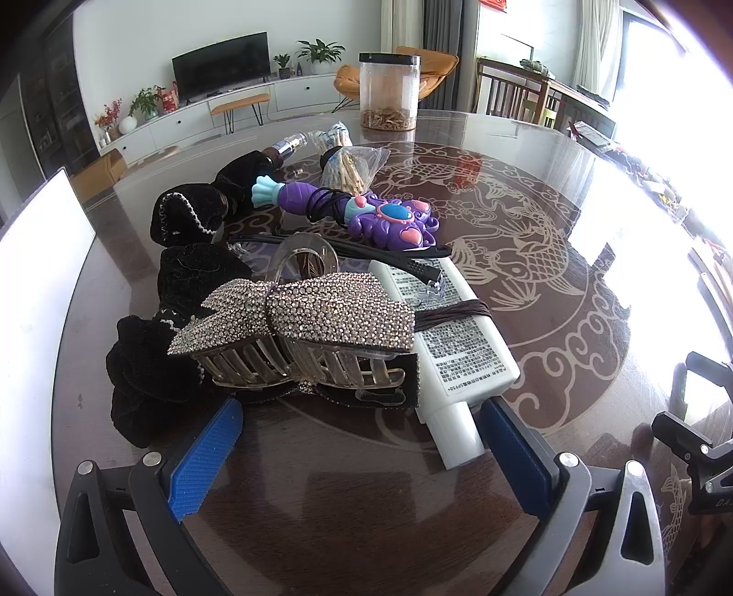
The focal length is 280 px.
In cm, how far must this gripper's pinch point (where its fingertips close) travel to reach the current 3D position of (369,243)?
8.3

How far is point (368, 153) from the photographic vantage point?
0.622 ft

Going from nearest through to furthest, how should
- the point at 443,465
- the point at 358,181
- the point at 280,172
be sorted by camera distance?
1. the point at 443,465
2. the point at 358,181
3. the point at 280,172

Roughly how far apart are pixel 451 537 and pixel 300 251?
0.131m

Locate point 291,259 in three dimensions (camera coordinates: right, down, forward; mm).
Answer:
(-30, -26, 120)

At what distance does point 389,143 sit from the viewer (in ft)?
0.962

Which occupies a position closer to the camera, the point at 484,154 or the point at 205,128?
the point at 484,154

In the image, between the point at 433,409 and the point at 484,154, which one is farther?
the point at 484,154

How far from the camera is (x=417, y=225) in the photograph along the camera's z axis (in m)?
0.160

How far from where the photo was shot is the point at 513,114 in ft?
4.862

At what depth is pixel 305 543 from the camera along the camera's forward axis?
0.266 feet

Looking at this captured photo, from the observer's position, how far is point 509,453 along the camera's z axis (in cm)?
7.7

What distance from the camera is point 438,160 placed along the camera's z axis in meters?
0.266

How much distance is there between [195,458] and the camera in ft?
0.224

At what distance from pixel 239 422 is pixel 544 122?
7.574 feet

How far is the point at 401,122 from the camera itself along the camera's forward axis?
318 millimetres

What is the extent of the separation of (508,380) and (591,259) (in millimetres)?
176

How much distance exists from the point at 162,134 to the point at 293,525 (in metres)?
2.900

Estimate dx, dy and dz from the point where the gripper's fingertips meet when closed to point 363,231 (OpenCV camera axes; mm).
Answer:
(3, -85, 27)

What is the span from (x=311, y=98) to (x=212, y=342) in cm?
272.6

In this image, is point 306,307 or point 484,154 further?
point 484,154

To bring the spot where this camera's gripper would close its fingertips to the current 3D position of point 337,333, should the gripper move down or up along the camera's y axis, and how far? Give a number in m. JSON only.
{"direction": "up", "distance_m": 0.031}

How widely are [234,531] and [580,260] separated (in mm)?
283

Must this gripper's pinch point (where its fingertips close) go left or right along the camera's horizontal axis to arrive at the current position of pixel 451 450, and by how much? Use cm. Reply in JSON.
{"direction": "right", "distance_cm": 3.4}

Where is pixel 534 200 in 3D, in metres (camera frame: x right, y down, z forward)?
(0.179, -0.120, 0.227)

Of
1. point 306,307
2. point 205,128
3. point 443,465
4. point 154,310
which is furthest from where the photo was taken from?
point 205,128

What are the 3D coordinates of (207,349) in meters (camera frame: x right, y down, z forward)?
(-0.047, 0.010, 0.078)
